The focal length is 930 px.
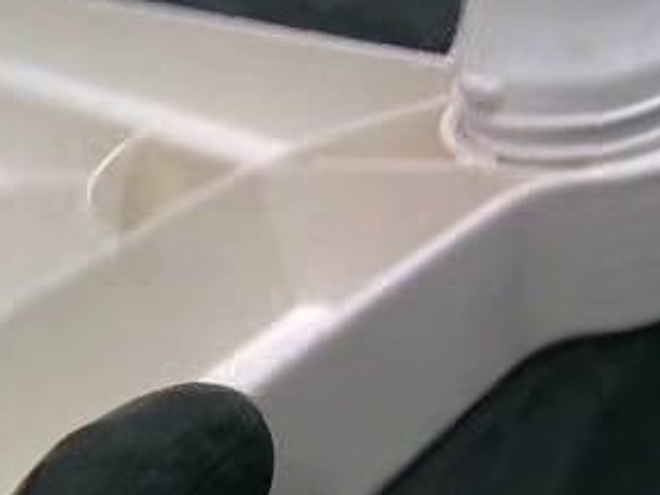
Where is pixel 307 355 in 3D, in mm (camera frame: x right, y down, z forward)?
(-3, 14, 123)

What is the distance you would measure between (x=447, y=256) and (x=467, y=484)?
0.04m

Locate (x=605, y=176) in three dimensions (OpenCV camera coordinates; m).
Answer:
(0.043, -0.011, 0.144)

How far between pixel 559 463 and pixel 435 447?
0.02 meters

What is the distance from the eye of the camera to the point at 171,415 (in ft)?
0.29

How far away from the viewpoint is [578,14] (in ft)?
0.46

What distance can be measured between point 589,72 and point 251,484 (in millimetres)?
84

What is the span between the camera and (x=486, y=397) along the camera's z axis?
158 mm

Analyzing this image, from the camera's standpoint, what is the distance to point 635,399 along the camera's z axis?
0.493ft

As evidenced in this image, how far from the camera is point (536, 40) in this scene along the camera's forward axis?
0.474 ft

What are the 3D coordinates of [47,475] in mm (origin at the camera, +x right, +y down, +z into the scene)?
(-22, 18, 75)

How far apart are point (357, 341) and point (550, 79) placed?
0.05m

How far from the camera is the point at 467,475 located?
0.15 meters

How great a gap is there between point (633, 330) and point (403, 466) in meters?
0.05

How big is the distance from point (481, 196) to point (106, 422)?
0.08 metres

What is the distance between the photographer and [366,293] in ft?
0.44

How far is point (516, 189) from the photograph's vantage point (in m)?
0.15

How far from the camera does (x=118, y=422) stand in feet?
0.28
